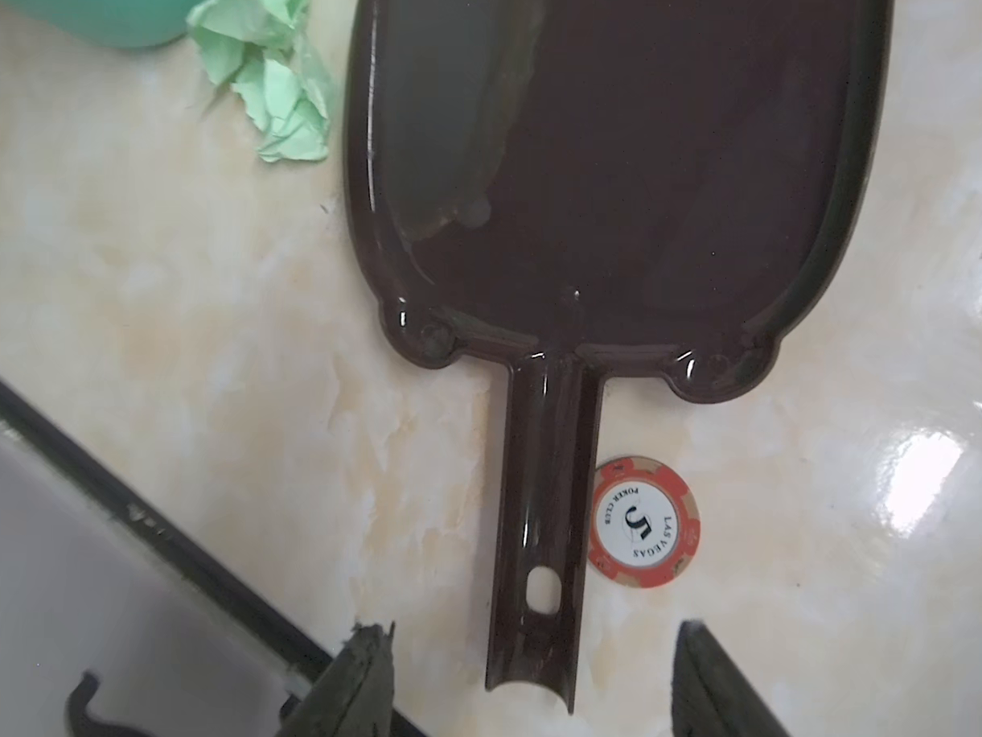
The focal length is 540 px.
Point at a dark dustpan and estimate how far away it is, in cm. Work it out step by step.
Pixel: (614, 77)
Endpoints: (377, 295), (812, 302)
Size in the image = sqrt((812 - 377)**2 + (302 - 295)**2) = 435 px
Actual size ~ 14.2 cm
Distance from the camera = focal length * actual size / size in the image = 540 * 14.2 / 435 = 17.6 cm
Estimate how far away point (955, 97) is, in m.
0.15
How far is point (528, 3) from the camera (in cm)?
18.2
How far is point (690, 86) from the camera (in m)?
0.17
